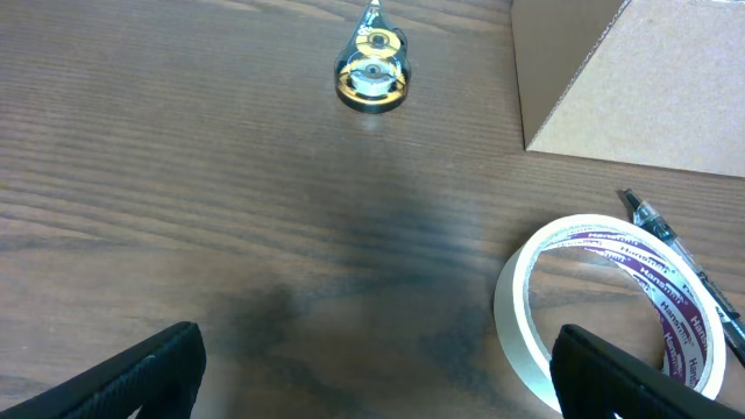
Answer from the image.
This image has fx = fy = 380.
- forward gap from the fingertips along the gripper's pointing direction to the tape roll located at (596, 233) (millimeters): 88
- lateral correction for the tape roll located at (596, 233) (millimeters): right 108
